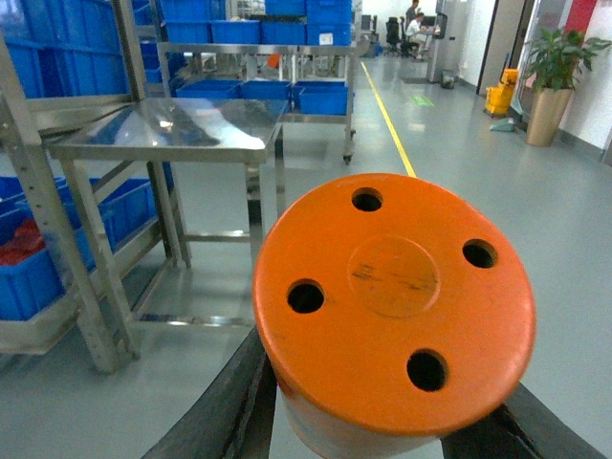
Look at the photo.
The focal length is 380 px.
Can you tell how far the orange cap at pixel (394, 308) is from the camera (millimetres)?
Roughly 63 millimetres from the viewpoint.

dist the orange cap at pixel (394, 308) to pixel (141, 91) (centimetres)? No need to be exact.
About 161 centimetres, straight-line.

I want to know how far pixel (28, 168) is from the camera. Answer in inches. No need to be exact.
It's roughly 36 inches from the lens.

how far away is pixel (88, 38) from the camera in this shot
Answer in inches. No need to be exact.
I'd say 49 inches.

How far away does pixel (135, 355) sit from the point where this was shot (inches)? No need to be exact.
About 54 inches from the camera.

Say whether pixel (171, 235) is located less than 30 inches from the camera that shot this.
Nope

